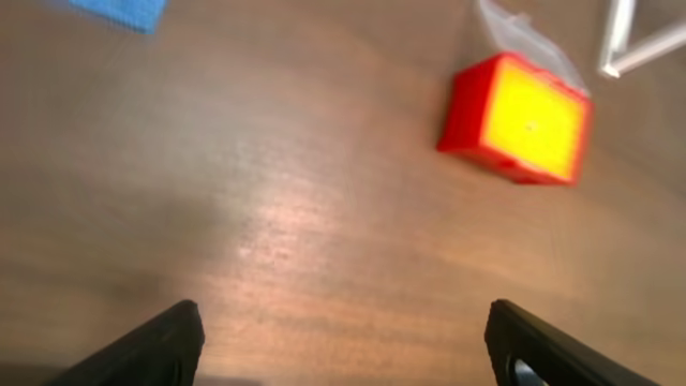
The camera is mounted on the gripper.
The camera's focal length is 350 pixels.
Query: In this picture, how far from the camera is pixel (303, 95) (cm)? Number only.
Result: 30.1
Query: In this picture, how far from the camera is pixel (361, 100) (cm)? Number only.
Result: 32.2
Query: In this picture, how far from the camera is pixel (103, 337) (cm)? Number only.
Result: 24.6
Query: In this picture, how far from the camera is pixel (366, 321) (cm)? Number only.
Result: 32.6
Query: In this picture, how far from the camera is pixel (554, 284) (cm)? Number only.
Result: 42.5
